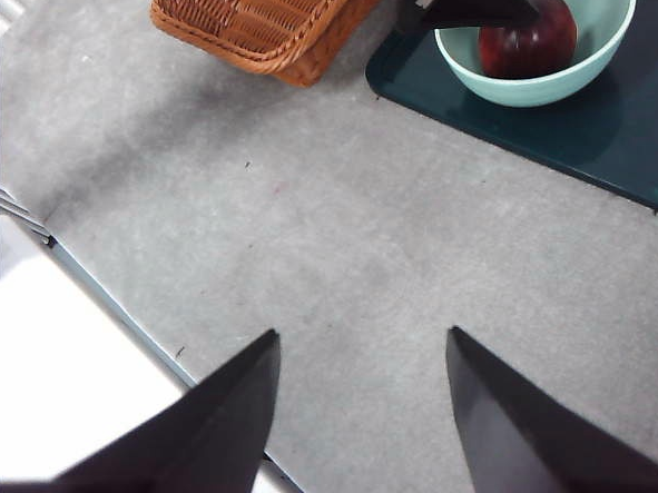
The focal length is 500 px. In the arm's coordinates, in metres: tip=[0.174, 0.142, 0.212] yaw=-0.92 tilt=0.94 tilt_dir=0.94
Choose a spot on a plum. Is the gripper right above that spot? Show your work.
Plum: pixel (530, 40)
Where the gripper would land: (486, 438)
Error right in the picture ≈ 0.063 m
Error up in the picture ≈ 0.218 m
Picture right, in the arm's axes = (cos(yaw), sin(yaw)) = (cos(-0.92), sin(-0.92)) = (0.606, -0.796)
Picture up, in the arm's axes = (-sin(yaw), cos(yaw)) = (0.796, 0.606)
Move = error right · picture right + error up · picture up = 0.063 · (0.606, -0.796) + 0.218 · (0.796, 0.606) = (0.212, 0.082) m
Goal = tip + move = (0.174, 0.142) + (0.212, 0.082) = (0.386, 0.224) m
Length of the move = √(0.212² + 0.082²) = 0.227 m
Lined up (within 0.02 m)? 0.227 ≥ 0.02, so no
